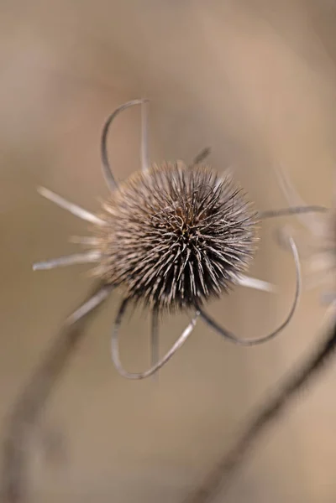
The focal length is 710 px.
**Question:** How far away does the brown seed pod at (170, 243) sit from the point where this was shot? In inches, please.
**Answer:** 6.9 in

